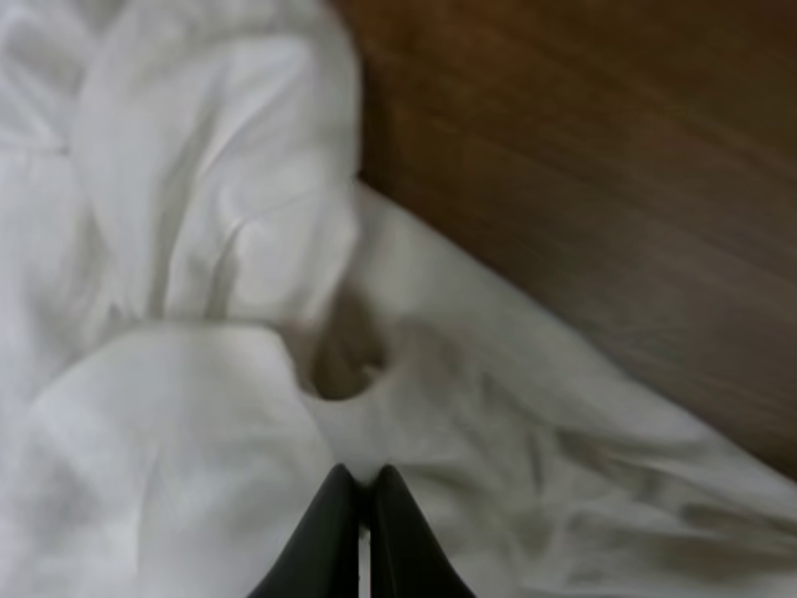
The axial distance from the jaws to the white garment near [105, 210] is fifty-three millimetres.
In the wrist camera view, aligning the jaws with the white garment near [105, 210] takes a move of sixty-two millimetres to the left and thirty-five millimetres up.
